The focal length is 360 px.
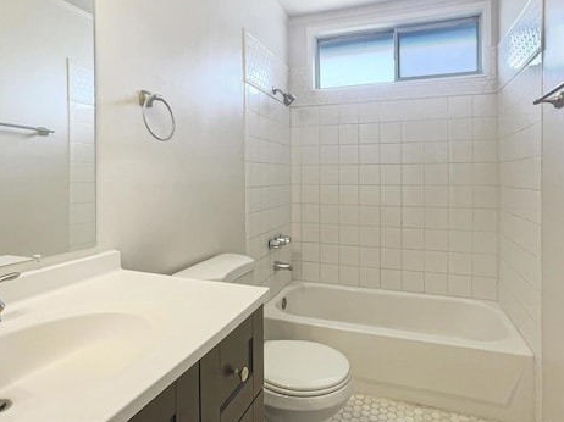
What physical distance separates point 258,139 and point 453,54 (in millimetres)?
1511

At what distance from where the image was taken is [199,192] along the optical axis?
1.65 meters

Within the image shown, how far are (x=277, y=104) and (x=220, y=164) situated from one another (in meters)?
0.93

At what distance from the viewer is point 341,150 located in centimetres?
266

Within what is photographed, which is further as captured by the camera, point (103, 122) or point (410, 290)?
point (410, 290)

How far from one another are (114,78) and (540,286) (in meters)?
1.89

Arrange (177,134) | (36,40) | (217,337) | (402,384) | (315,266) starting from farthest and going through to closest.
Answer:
(315,266) → (402,384) → (177,134) → (36,40) → (217,337)

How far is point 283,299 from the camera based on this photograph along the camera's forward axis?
2415 millimetres

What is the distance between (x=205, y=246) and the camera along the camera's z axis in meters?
1.68

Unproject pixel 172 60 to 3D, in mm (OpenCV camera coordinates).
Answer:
(-438, -604, 1473)

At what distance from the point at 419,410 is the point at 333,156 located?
1.71 metres

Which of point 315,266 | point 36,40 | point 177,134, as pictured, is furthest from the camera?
point 315,266

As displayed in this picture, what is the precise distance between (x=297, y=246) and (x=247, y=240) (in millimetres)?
815

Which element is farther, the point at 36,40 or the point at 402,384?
the point at 402,384

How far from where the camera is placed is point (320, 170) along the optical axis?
2.72m

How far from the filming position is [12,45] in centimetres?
94

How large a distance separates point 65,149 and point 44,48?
0.27 meters

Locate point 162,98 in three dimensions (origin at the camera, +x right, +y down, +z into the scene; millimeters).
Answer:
(-455, -431, 1403)

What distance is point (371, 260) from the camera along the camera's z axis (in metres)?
2.62

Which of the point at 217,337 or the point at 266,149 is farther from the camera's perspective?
the point at 266,149

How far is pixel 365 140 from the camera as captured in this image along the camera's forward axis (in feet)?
8.51

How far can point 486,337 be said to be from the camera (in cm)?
216

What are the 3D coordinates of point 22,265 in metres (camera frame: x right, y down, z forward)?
(-0.67, 0.14, 0.94)
